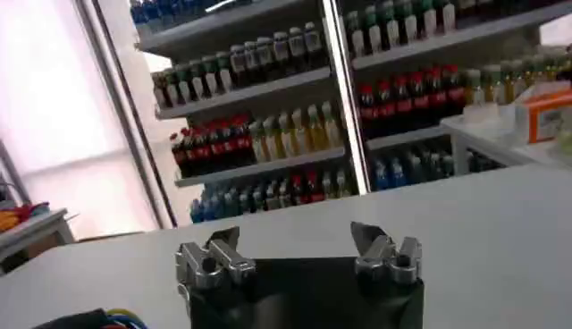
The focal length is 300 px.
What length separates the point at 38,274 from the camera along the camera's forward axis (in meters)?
0.65

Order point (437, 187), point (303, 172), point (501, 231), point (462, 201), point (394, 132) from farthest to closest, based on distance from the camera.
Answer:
point (303, 172), point (394, 132), point (437, 187), point (462, 201), point (501, 231)

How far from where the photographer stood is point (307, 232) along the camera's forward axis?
0.53 m

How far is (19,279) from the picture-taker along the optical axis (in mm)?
653

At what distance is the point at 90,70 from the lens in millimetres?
2123

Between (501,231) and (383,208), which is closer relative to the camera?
(501,231)

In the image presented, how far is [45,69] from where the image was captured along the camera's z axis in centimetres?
217.3

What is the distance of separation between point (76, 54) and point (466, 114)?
248.8 cm

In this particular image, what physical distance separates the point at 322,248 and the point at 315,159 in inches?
35.98

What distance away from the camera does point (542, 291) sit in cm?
29.6

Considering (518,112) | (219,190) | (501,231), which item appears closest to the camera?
(501,231)

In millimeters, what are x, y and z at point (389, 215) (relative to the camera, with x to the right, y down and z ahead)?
(175, 80, 520)

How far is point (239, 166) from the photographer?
1457mm

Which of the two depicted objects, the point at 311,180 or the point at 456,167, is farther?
the point at 311,180

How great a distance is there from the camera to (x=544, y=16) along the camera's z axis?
1100 mm

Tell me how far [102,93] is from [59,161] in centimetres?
73.9

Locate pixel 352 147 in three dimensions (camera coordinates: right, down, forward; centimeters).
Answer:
(26.0, -9.6, 122.2)

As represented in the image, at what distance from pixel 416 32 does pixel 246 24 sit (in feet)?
2.55

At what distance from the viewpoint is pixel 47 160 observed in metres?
2.41

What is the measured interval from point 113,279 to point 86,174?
2270 millimetres

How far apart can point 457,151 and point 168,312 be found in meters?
1.08

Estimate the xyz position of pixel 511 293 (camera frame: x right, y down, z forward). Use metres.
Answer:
(0.229, 0.127, 0.302)
